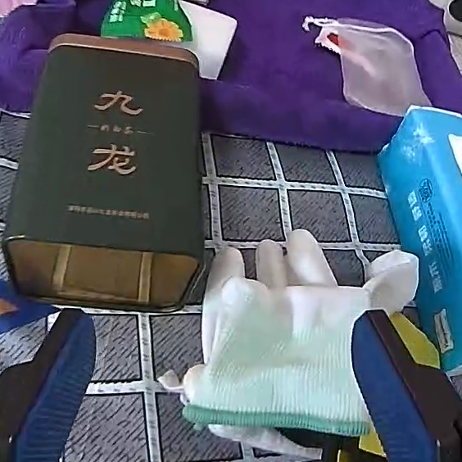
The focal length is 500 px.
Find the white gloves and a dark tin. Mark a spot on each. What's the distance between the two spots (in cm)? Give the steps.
White gloves: at (290, 334), depth ≈ 19.6 cm
Dark tin: at (110, 187), depth ≈ 19.4 cm
Difference across the image ≈ 9.3 cm
Depth difference = 19.6 − 19.4 = 0.2 cm
Total distance = √(difference across the image² + depth difference²) = √(9.3² + 0.2²) = 9.3 cm
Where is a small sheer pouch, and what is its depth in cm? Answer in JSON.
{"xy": [372, 64], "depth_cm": 38.5}
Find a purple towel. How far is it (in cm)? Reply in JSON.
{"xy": [282, 6], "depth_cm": 40.8}
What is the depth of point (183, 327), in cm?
23.3
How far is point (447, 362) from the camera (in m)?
0.24
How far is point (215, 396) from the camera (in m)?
0.18
